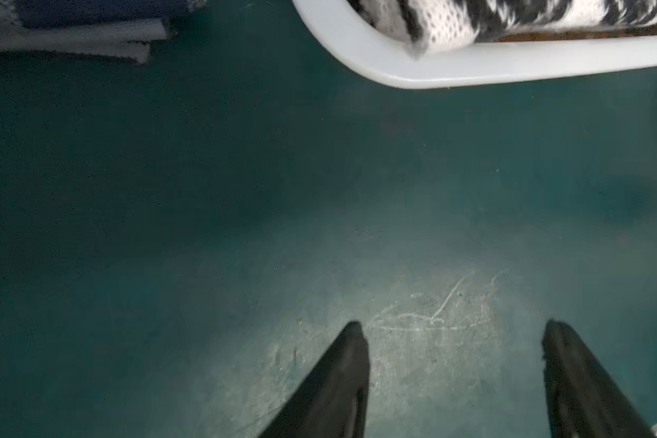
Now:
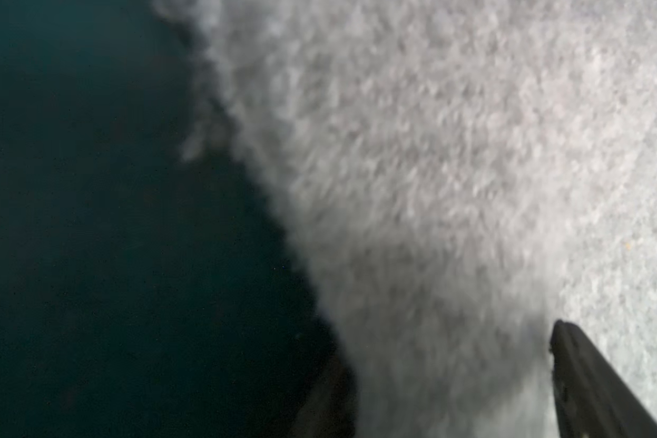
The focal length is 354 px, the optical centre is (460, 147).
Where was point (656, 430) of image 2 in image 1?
on the gripper
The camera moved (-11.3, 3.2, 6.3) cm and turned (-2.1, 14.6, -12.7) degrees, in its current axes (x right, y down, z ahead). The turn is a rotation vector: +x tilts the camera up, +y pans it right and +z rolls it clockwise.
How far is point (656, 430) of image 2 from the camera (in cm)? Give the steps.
In image 1: it moves with the camera, so can't triangulate
Depth by eye: about 6.1 cm
